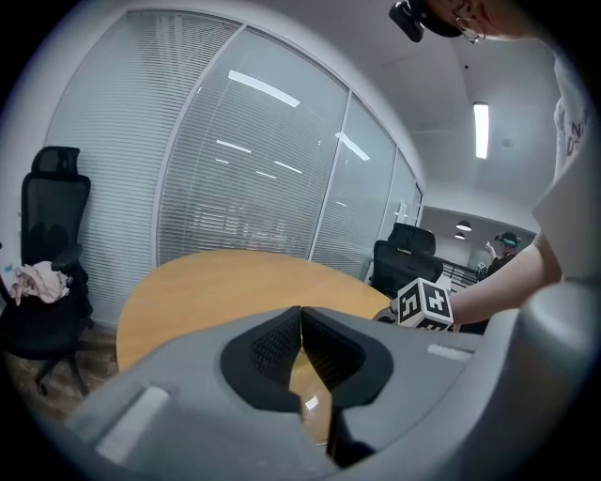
From the surface at (253, 155) to the surface at (409, 136) it is 290.1 cm.
Of the surface at (326, 126) and the surface at (409, 136), the one nearer the lens is the surface at (326, 126).
Of the two, the surface at (351, 236) and the surface at (281, 172), the one nearest the camera is the surface at (281, 172).
The distance from the camera to the surface at (317, 221) comes out to 117.6 cm.
Relative to the camera, the surface at (253, 155) sits at a depth of 78.5 cm.
The surface at (326, 126) and the surface at (281, 172) sit about 59.1 cm from each other.
The surface at (254, 281) is at a depth of 50.7 cm.
